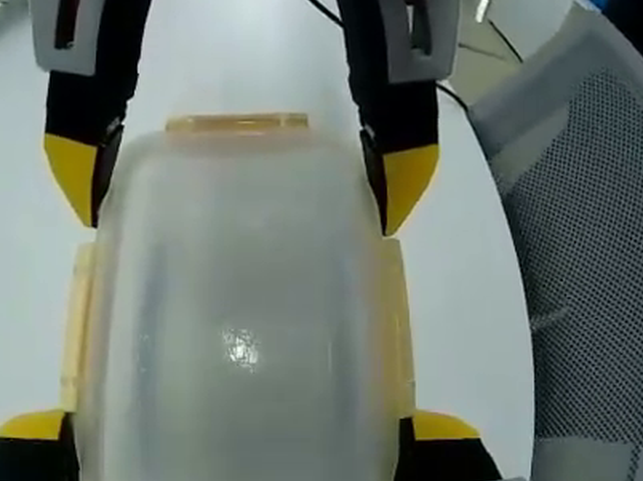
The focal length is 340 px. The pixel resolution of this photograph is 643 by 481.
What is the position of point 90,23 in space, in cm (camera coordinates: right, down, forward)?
(-6.0, -6.4, 6.4)

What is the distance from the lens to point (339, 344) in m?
0.138

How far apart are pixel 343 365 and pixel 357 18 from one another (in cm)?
12.7

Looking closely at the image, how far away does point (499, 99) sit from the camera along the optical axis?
0.831ft

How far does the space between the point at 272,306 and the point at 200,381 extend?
4.4 cm

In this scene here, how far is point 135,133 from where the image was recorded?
0.697 feet

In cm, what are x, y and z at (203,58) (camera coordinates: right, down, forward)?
(-9.6, -16.5, 25.8)

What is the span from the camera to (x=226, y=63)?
25.7 centimetres

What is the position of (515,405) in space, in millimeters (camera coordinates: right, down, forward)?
(132, 101, 174)

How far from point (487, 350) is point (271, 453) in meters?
0.144

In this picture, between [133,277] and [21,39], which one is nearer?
[133,277]

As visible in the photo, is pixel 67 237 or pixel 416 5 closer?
pixel 416 5

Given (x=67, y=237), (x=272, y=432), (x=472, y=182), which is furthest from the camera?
(x=472, y=182)

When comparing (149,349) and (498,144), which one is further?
(498,144)

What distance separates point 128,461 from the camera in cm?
9.9

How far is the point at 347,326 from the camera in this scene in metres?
0.142

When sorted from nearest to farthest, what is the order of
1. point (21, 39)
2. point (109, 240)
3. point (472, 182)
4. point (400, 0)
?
1. point (400, 0)
2. point (109, 240)
3. point (472, 182)
4. point (21, 39)

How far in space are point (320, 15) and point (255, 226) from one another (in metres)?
0.294

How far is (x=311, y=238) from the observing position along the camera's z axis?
0.513 ft

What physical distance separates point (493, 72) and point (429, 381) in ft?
7.379

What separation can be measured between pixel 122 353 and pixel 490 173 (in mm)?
278

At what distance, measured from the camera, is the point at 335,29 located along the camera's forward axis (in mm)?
305

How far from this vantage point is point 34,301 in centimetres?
15.0
